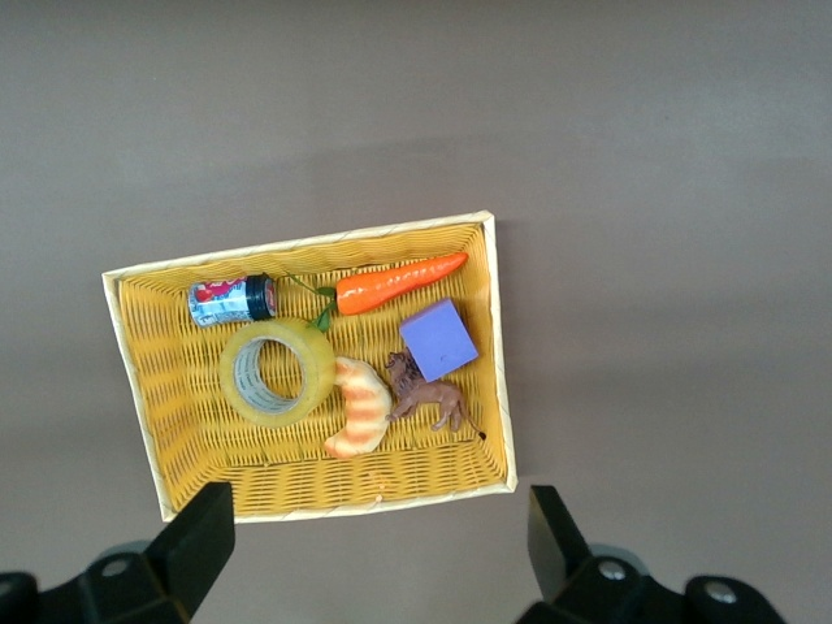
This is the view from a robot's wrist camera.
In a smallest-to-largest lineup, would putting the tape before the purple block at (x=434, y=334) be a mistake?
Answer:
yes
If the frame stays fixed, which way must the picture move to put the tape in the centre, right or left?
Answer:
right
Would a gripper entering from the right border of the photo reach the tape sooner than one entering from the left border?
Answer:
no
